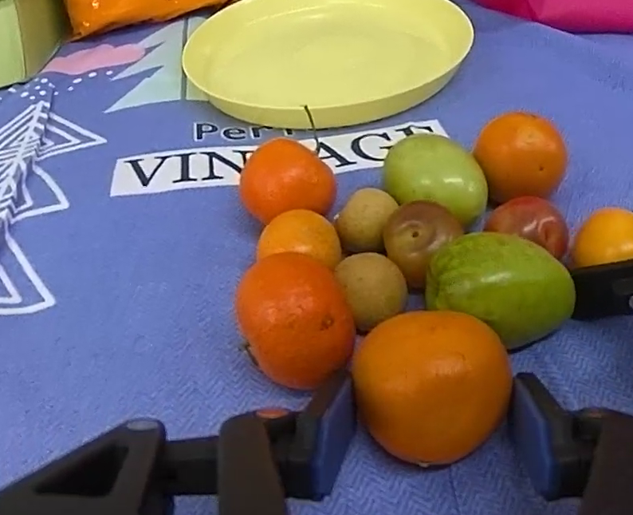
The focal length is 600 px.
In this picture, how far from the camera is the spot at <460, 291> in inches?
6.0

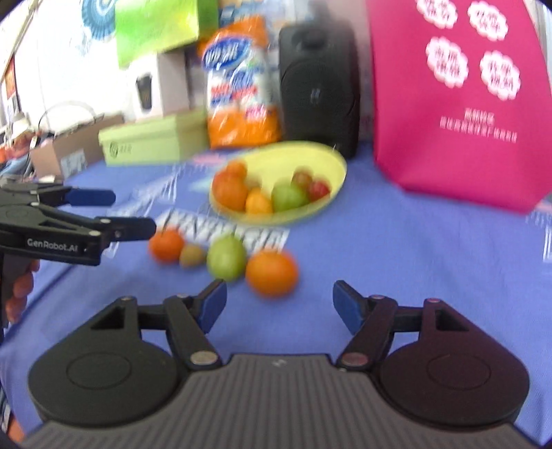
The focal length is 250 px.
In this picture, how far from the camera is the green fruit at pixel <226, 257> in inches?
8.3

